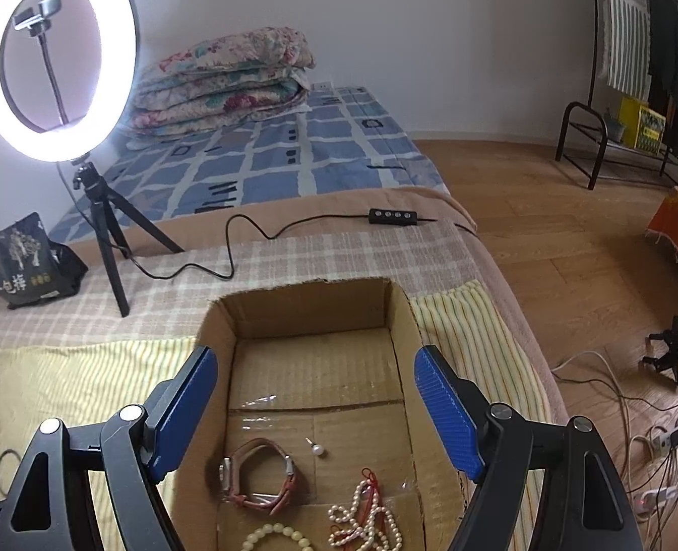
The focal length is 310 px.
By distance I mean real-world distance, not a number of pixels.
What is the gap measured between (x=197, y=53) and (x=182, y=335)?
3.018ft

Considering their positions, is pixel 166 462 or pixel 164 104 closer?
pixel 166 462

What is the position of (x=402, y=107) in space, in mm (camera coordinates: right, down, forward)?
(333, -843, 1387)

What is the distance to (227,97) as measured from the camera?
86.0 centimetres

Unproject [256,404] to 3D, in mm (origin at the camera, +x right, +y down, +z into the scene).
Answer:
(-70, 113, 248)

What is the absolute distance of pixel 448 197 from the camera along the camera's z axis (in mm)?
483

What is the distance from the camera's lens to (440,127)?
1.468 m

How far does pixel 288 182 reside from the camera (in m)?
0.577

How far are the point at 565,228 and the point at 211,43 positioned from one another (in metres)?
1.389

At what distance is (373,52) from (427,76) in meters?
0.295

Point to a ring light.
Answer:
(58, 55)

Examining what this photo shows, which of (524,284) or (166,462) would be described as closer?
(166,462)

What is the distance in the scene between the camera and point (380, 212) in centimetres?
43.4

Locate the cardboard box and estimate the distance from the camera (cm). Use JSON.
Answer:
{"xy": [302, 315], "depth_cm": 28.4}

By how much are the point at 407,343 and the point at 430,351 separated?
0.139m

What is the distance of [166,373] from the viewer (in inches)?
10.82

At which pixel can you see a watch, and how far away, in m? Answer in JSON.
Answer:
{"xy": [258, 478], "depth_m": 0.201}

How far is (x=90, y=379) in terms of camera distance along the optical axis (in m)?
0.260

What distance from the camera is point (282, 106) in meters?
0.923
